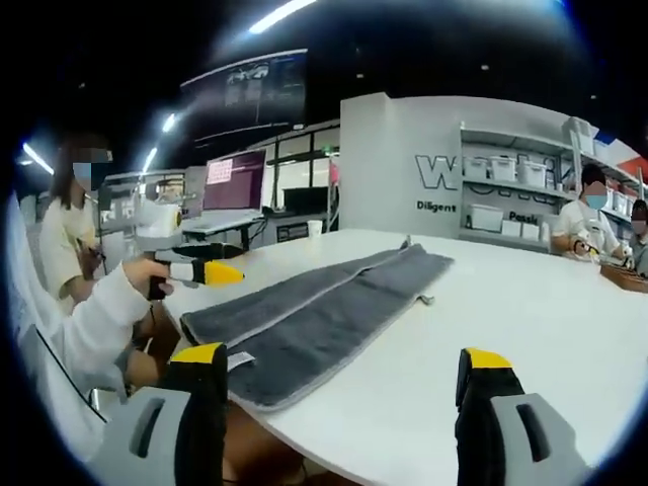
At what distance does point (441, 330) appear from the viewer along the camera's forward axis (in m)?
0.28

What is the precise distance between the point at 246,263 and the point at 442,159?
2.73 metres

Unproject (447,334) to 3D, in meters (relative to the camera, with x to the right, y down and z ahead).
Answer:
(0.163, 0.120, 0.268)

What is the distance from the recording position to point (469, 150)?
2114mm

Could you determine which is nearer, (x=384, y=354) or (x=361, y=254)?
(x=384, y=354)

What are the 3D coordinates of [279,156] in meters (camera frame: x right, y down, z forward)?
(-1.260, -2.184, 4.400)

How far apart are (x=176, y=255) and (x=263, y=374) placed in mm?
191

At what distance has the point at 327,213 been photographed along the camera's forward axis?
120.32 inches

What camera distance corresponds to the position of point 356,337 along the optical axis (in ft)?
0.88

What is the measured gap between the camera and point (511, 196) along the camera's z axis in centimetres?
195.6

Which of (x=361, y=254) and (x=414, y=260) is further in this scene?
(x=361, y=254)

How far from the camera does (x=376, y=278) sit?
0.45 metres

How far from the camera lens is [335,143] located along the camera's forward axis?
141.50 inches

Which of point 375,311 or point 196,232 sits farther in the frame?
point 196,232

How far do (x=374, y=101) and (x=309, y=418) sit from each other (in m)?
3.41

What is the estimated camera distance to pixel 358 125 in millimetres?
2745

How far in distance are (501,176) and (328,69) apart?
2.47 m
